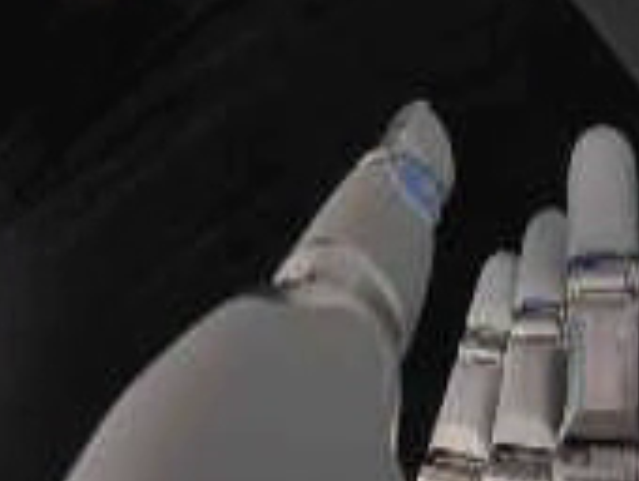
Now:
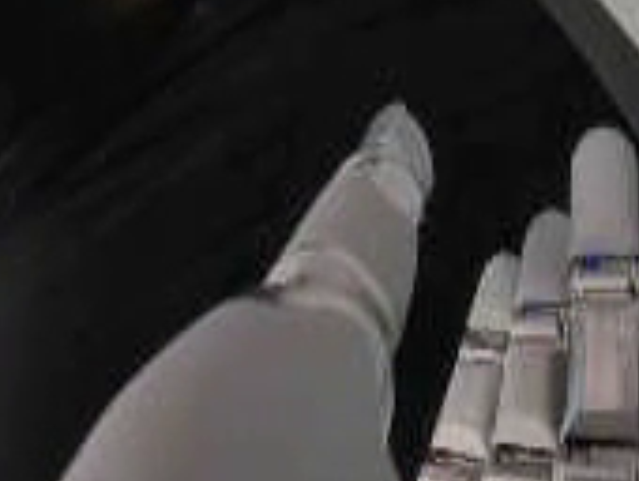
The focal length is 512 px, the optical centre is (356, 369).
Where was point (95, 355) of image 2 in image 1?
[87, 350]
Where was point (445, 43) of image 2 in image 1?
[430, 7]
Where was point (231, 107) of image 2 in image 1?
[214, 88]
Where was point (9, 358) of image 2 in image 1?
[2, 360]
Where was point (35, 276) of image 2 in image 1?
[25, 275]
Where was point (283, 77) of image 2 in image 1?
[266, 53]
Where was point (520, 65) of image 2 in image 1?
[508, 24]
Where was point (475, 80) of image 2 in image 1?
[462, 42]
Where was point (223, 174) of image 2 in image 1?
[208, 157]
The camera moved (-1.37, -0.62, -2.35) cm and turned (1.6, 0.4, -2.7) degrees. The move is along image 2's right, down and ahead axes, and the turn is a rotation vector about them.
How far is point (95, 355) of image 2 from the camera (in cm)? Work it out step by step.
Same point in image 1: (87, 350)
Lens distortion: too large to triangulate
Depth ~ 92.4 cm
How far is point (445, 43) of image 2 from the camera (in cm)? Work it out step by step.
Same point in image 1: (430, 7)
Lens distortion: too large to triangulate
Depth ~ 79.1 cm
